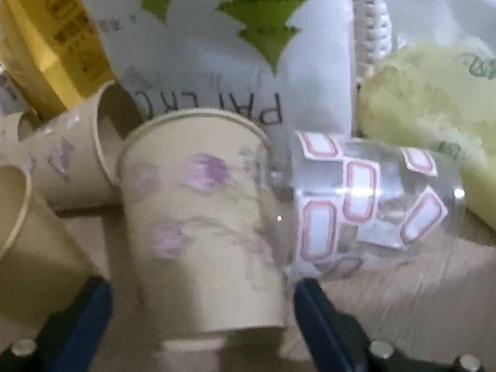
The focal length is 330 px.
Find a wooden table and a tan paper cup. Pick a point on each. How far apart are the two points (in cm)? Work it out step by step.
Wooden table: at (443, 337), depth ≈ 10.7 cm
Tan paper cup: at (203, 225), depth ≈ 10.9 cm
Gap across the image ≈ 12.0 cm
Depth gap = 10.9 - 10.7 = 0.2 cm
Straight-line distance = √(gap across the image² + depth gap²) = √(12.0² + 0.2²) = 12.0 cm
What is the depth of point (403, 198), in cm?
10.2
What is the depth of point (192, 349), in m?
0.139
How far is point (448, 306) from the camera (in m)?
0.114
